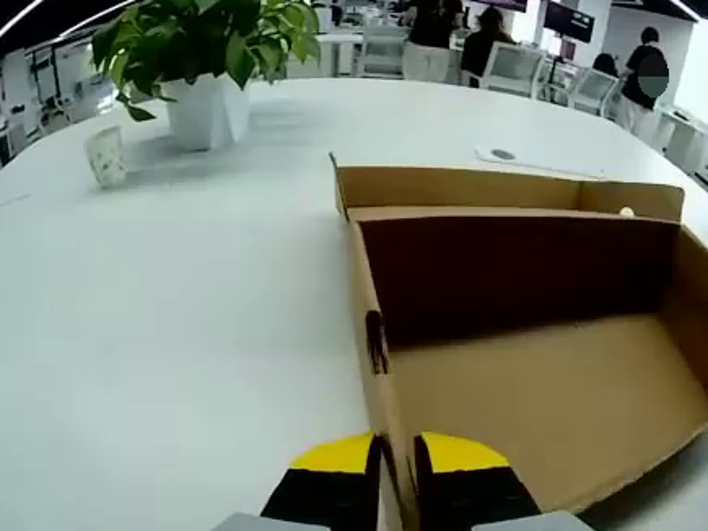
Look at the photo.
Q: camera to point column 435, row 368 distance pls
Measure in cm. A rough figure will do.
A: 20
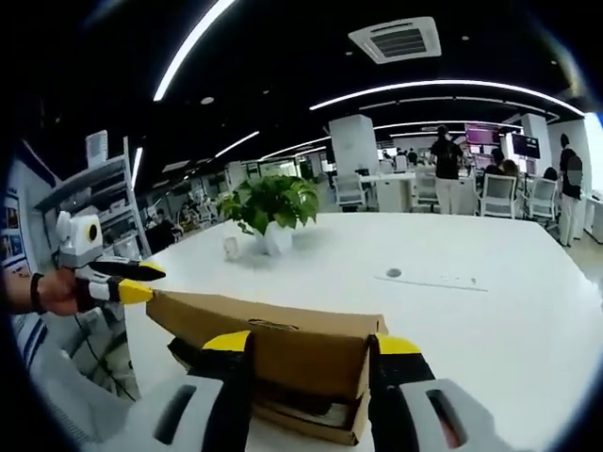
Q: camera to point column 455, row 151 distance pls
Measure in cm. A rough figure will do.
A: 189
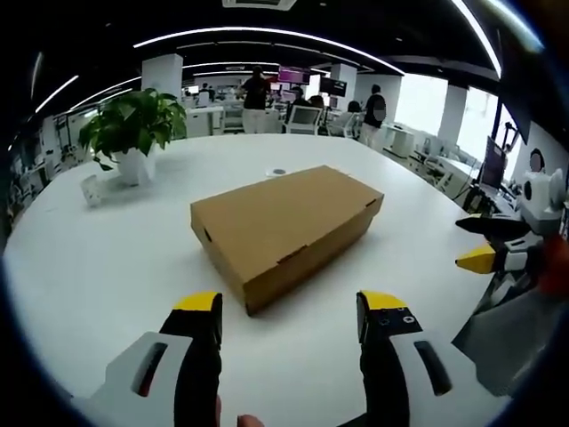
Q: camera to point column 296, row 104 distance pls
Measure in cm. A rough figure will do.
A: 234
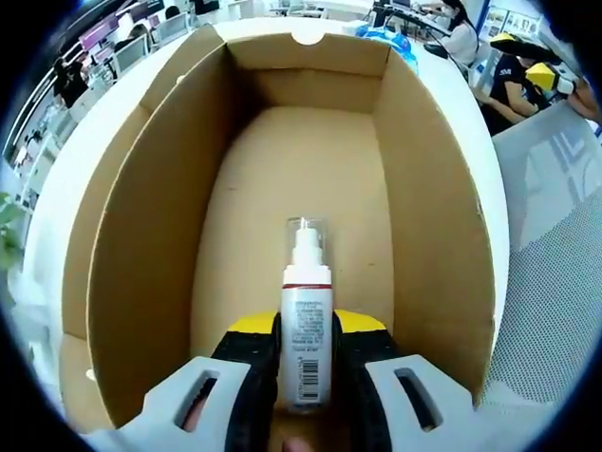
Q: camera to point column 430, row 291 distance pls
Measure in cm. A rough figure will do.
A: 8
